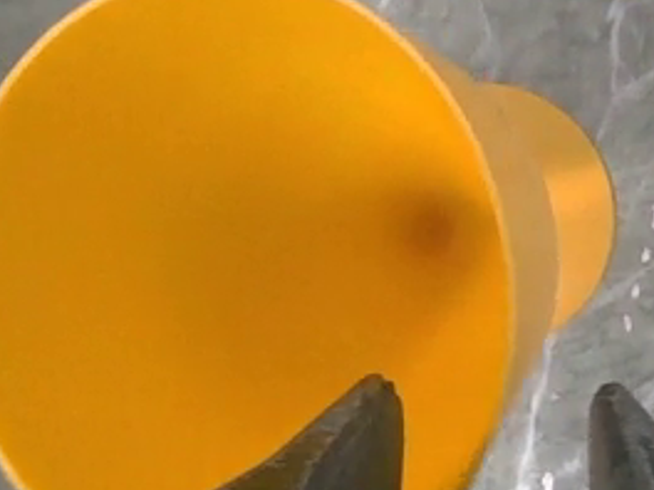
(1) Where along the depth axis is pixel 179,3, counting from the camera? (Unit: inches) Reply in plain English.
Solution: Depth: 5.8 inches.
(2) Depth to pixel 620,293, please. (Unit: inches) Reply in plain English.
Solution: About 11.3 inches.
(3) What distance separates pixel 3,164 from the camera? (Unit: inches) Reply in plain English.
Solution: I'd say 6.3 inches.
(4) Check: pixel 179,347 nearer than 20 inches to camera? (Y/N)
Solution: Y
